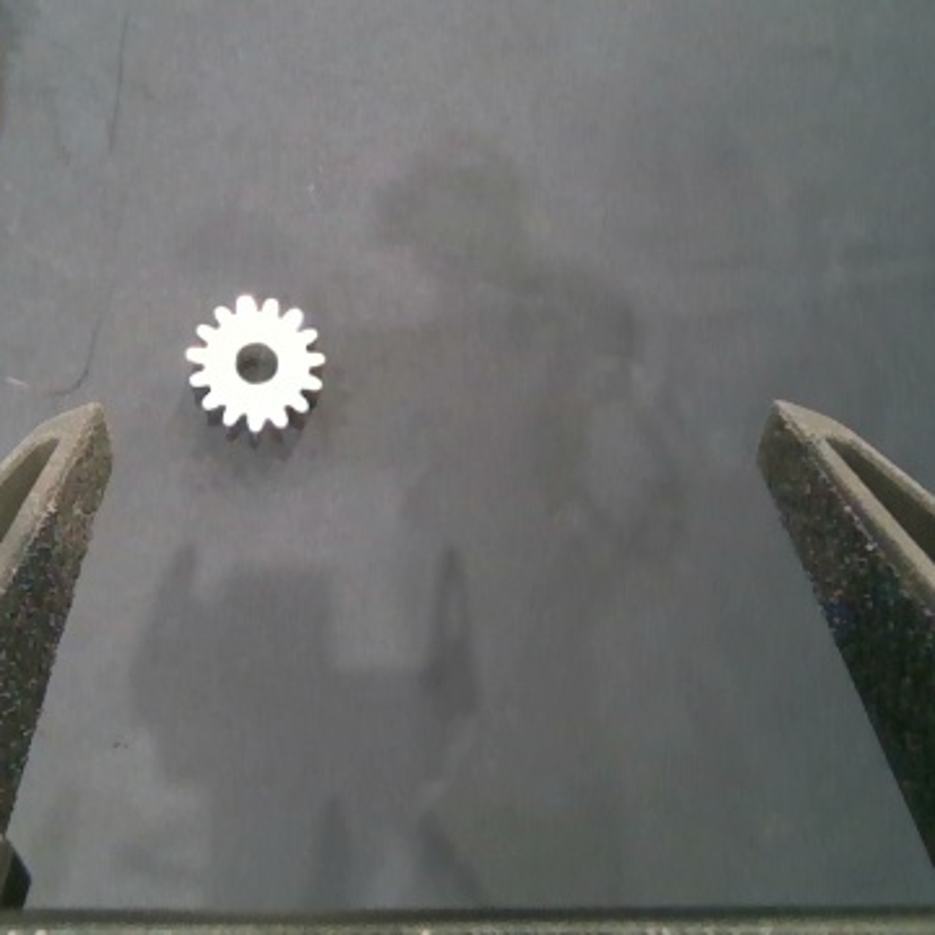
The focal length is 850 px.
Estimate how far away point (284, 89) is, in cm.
34.8
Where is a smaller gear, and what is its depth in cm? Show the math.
Position in the image: (255, 362)
Edges: (215, 310), (293, 414)
Span in pixels = sqrt((293 - 215)**2 + (414 - 310)**2) = 130 px
Actual span ~ 4.7 cm
Distance from the camera = focal length * actual span / span in pixels = 850 * 4.7 / 130 = 30.7 cm
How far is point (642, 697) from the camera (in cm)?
33.9
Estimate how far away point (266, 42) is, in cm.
34.9
